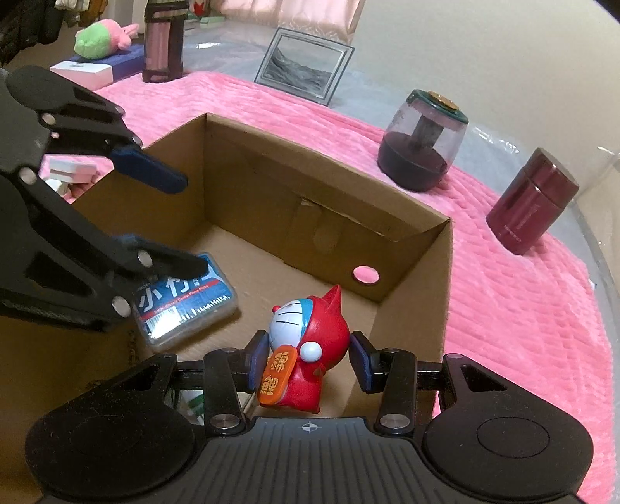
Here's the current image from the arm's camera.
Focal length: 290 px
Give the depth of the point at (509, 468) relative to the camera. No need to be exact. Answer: approximately 3 cm
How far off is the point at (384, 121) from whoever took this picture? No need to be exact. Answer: approximately 64 cm
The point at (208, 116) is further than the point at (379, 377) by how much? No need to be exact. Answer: approximately 10 cm
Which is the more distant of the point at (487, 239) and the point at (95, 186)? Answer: the point at (487, 239)
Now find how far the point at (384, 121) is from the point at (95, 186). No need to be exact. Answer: approximately 68 cm
